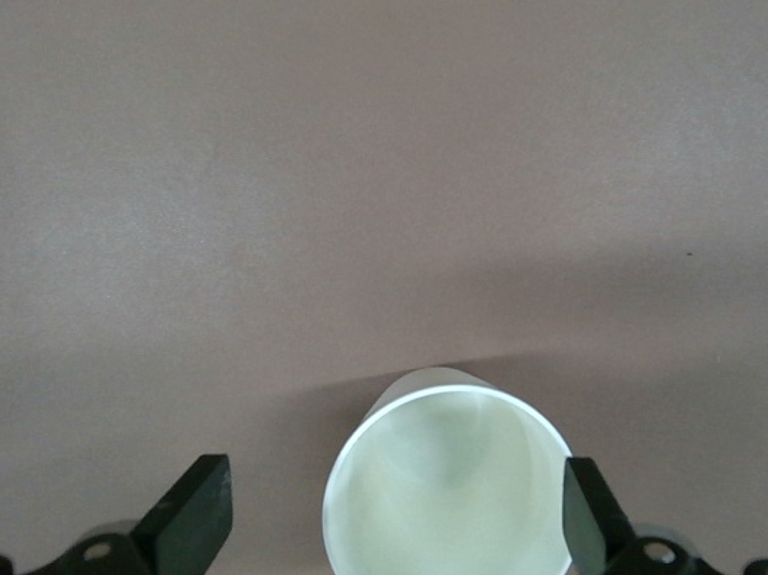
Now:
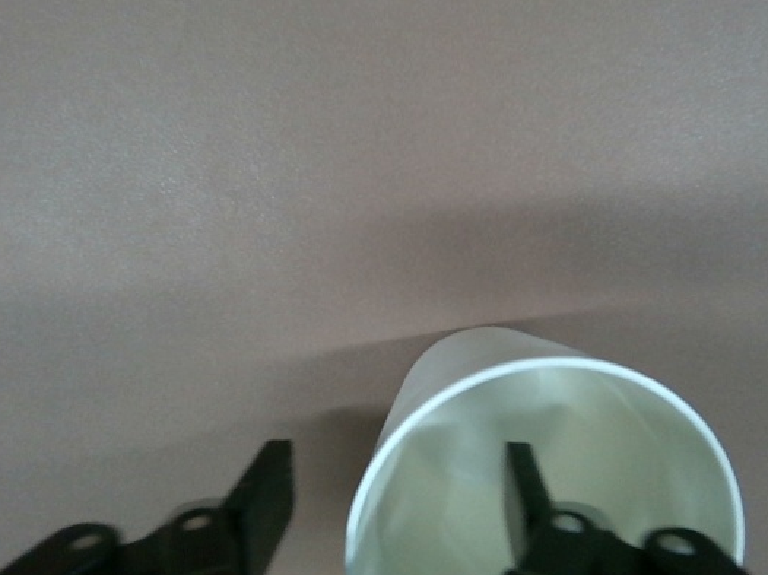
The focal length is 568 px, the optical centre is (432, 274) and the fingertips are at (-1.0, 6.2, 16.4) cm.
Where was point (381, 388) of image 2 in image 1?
[357, 415]
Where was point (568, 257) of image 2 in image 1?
[498, 313]
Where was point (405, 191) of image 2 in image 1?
[374, 266]
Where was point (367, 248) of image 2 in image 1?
[346, 309]
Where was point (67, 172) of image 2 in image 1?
[125, 256]
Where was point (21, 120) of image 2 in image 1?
[92, 218]
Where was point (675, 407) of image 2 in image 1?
[550, 435]
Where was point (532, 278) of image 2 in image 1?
[471, 329]
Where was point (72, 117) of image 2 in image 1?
[130, 215]
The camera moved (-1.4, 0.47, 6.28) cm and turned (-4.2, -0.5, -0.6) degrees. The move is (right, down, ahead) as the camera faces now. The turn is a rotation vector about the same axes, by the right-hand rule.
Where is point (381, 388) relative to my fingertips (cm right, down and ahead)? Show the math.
Match in image 1: (357, 415)
Lens distortion: small
Corrected for the turn = (357, 415) rotated by (4.2, 0.5, 0.6) degrees = (362, 371)
Shift in x = 362 - 381 = -19 px
Pixels from centre = 362 - 432 = -70 px
Depth = (focal length · move right - pixels from centre · move ahead) / shift = (568 · (-1.4) - (-70) · 6.28) / (-19) = (-795.2 - (-439.6)) / (-19) = -355.6 / (-19) = 18.7 cm
Right of the camera = (x - centre x) · depth / focal length = (381 - 432) · 18.7 / 568 = -1.7 cm
Down from the camera = (y - centre y) · depth / focal length = (388 - 274) · 18.7 / 568 = 3.8 cm
Offset = (right, down, depth) - fingertips = (-1.7, 3.8, 18.7) - (-1.0, 6.2, 16.4) = (-0.7, -2.4, 2.3) cm
Between the fingers? no
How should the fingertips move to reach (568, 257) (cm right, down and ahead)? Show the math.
Match in image 1: (498, 313)
Lens distortion: small
Corrected for the turn = (498, 313) rotated by (4.2, 0.5, 0.6) degrees = (503, 272)
Shift in x = 503 - 568 = -65 px
Pixels from centre = 503 - 432 = 71 px
Depth = (focal length · move right - pixels from centre · move ahead) / shift = (568 · (-1.4) - 71 · 6.28) / (-65) = (-795.2 - 445.88) / (-65) = -1241.08 / (-65) = 19.1 cm
Right of the camera = (x - centre x) · depth / focal length = (568 - 432) · 19.1 / 568 = 4.6 cm
Down from the camera = (y - centre y) · depth / focal length = (257 - 274) · 19.1 / 568 = -0.6 cm
Offset = (right, down, depth) - fingertips = (4.6, -0.6, 19.1) - (-1.0, 6.2, 16.4) = (5.6, -6.8, 2.7) cm
Between the fingers? no
